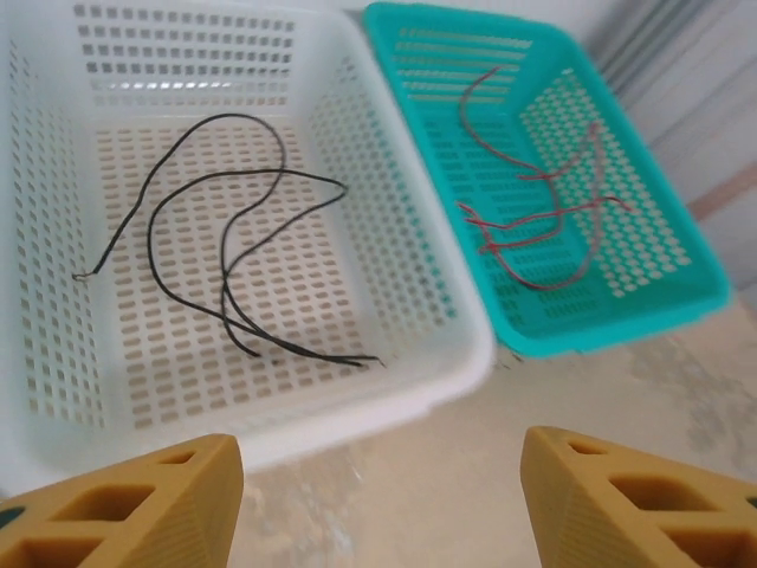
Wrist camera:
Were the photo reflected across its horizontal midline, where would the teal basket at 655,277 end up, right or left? Right.
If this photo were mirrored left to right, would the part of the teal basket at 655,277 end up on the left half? Yes.
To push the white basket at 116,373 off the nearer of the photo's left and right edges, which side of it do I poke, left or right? Right.
